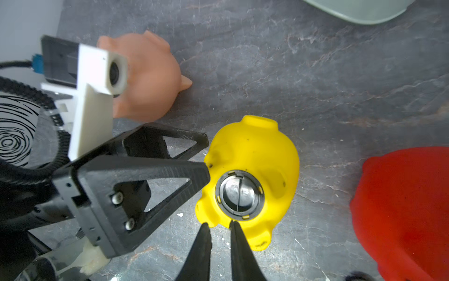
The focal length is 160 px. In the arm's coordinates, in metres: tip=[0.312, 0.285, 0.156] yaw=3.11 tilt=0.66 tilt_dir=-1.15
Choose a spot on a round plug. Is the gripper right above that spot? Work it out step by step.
Round plug: at (239, 193)
Where the gripper would land: (239, 204)
Gap right in the image ≈ 0.000 m
Gap up in the image ≈ 0.010 m
Image right, in the arm's axes = (cos(yaw), sin(yaw)) = (cos(3.11), sin(3.11)) = (-1.000, 0.032)
Image up, in the arm's axes = (-sin(yaw), cos(yaw)) = (-0.032, -1.000)
Move = gap right × image right + gap up × image up = 0.000 × (-1.000, 0.032) + 0.010 × (-0.032, -1.000) = (0.000, -0.010) m
Target = tip + move = (0.312, 0.285) + (0.000, -0.010) = (0.312, 0.275) m
Length of the move = √(0.000² + (-0.010)²) = 0.010 m
Lined up (within 0.02 m)? 0.010 < 0.02, so yes
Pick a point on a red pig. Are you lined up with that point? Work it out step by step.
Red pig: at (400, 213)
Where the gripper would land: (239, 204)
Gap right in the image ≈ 0.121 m
Gap up in the image ≈ 0.003 m
Image right, in the arm's axes = (cos(yaw), sin(yaw)) = (cos(3.11), sin(3.11)) = (-1.000, 0.032)
Image up, in the arm's axes = (-sin(yaw), cos(yaw)) = (-0.032, -1.000)
Move = gap right × image right + gap up × image up = 0.121 × (-1.000, 0.032) + 0.003 × (-0.032, -1.000) = (-0.121, 0.001) m
Target = tip + move = (0.312, 0.285) + (-0.121, 0.001) = (0.191, 0.286) m
Length of the move = √((-0.121)² + 0.001²) = 0.121 m
Lined up (within 0.02 m)? 0.121 ≥ 0.02, so no
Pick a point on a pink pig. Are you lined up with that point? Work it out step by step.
Pink pig: at (150, 78)
Where the gripper would land: (239, 204)
Gap right in the image ≈ -0.112 m
Gap up in the image ≈ 0.134 m
Image right, in the arm's axes = (cos(yaw), sin(yaw)) = (cos(3.11), sin(3.11)) = (-1.000, 0.032)
Image up, in the arm's axes = (-sin(yaw), cos(yaw)) = (-0.032, -1.000)
Move = gap right × image right + gap up × image up = -0.112 × (-1.000, 0.032) + 0.134 × (-0.032, -1.000) = (0.108, -0.138) m
Target = tip + move = (0.312, 0.285) + (0.108, -0.138) = (0.420, 0.147) m
Length of the move = √(0.108² + (-0.138)²) = 0.175 m
Lined up (within 0.02 m)? 0.175 ≥ 0.02, so no
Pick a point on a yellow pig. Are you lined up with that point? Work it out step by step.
Yellow pig: at (252, 170)
Where the gripper would land: (239, 204)
Gap right in the image ≈ 0.014 m
Gap up in the image ≈ 0.030 m
Image right, in the arm's axes = (cos(yaw), sin(yaw)) = (cos(3.11), sin(3.11)) = (-1.000, 0.032)
Image up, in the arm's axes = (-sin(yaw), cos(yaw)) = (-0.032, -1.000)
Move = gap right × image right + gap up × image up = 0.014 × (-1.000, 0.032) + 0.030 × (-0.032, -1.000) = (-0.015, -0.030) m
Target = tip + move = (0.312, 0.285) + (-0.015, -0.030) = (0.297, 0.255) m
Length of the move = √((-0.015)² + (-0.030)²) = 0.034 m
Lined up (within 0.02 m)? 0.034 ≥ 0.02, so no
